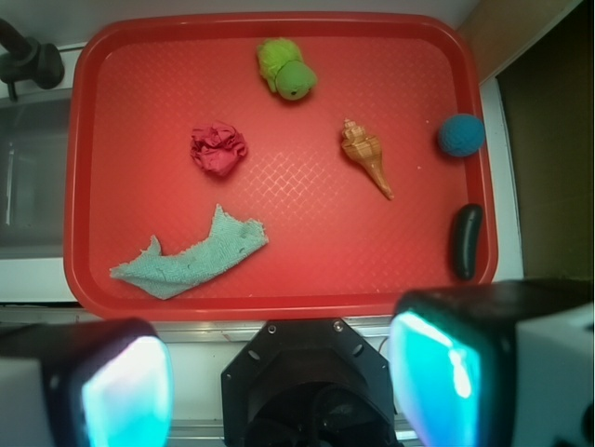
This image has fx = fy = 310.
How far off is the ball at (x=461, y=134) from the tray at (x=278, y=306)?
A. 38.8 cm
B. 23.9 cm
B

Estimate the camera's range to point (x=74, y=237).
A. 9.8 cm
B. 5.8 cm
C. 27.9 cm
D. 16.5 cm
C

If I'm looking through this camera, how far away is the tray at (x=278, y=306)?
A. 28.1 cm
B. 42.5 cm
C. 64.3 cm
D. 97.3 cm
A

Point (x=228, y=358): less than 20 cm from camera?
A. No
B. Yes
A

What distance separates point (x=61, y=248) from the camera?
A. 100.5 cm
B. 54.2 cm
C. 29.2 cm
C

How much distance lies between point (x=292, y=23) and point (x=74, y=237), point to point?
A. 30.2 cm
B. 46.1 cm
A

